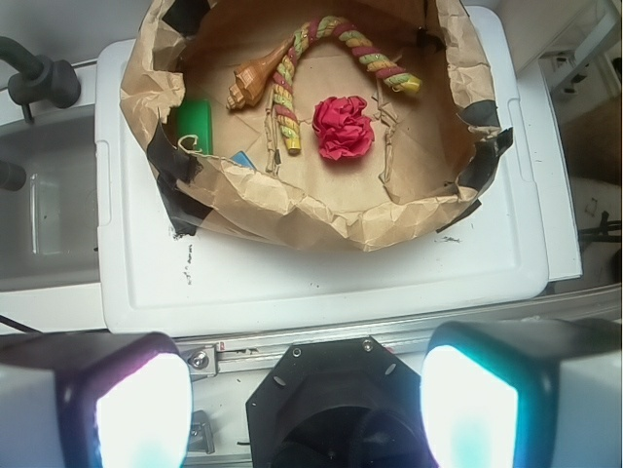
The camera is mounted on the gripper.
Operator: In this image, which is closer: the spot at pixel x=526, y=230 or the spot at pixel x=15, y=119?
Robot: The spot at pixel x=526, y=230 is in front.
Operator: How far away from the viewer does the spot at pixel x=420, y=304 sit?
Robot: 0.288 m.
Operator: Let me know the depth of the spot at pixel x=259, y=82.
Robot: The spot at pixel x=259, y=82 sits about 0.286 m away.
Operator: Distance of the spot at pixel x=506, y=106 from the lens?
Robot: Somewhere near 0.293 m.
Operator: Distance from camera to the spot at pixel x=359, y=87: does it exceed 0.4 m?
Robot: no
